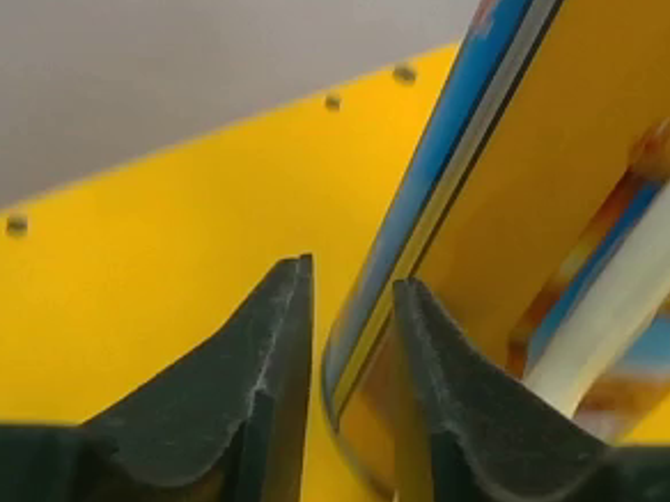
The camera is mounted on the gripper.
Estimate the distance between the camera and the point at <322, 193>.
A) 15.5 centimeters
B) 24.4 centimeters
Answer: B)
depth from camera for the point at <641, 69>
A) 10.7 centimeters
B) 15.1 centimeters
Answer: A)
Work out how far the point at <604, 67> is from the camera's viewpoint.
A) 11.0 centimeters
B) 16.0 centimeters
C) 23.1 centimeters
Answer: A)
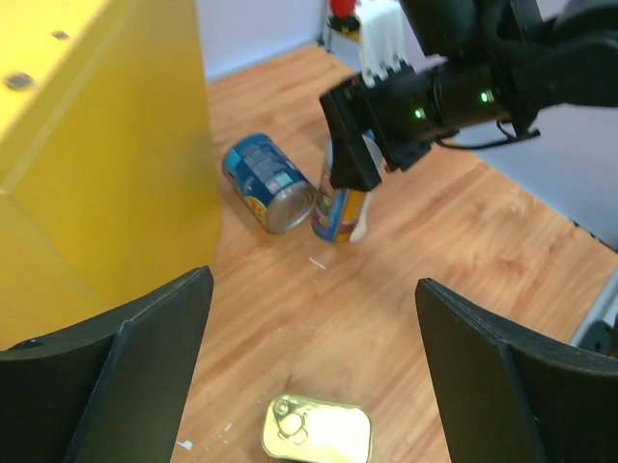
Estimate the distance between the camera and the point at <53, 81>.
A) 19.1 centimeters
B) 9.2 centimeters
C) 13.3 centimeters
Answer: C)
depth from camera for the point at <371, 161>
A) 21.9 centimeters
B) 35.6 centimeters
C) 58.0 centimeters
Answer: B)
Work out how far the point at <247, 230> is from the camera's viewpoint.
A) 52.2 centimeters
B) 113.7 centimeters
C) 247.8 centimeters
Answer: A)
